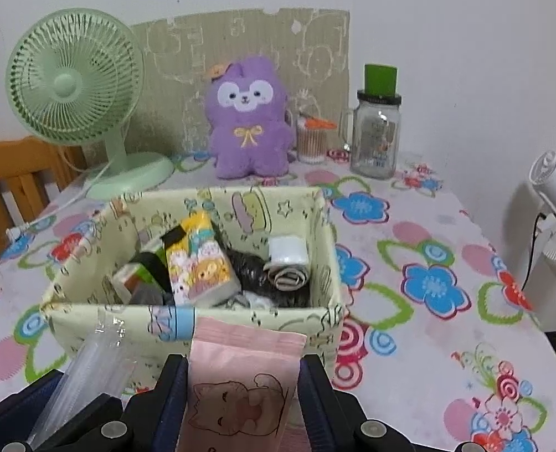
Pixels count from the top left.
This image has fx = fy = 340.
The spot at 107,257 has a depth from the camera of 266 millimeters.
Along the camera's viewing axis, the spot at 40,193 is 673 millimeters out.
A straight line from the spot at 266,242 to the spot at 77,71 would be 342 millimeters long.
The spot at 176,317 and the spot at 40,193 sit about 725 millimeters from each other.
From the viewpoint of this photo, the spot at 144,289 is 244 millimeters away.
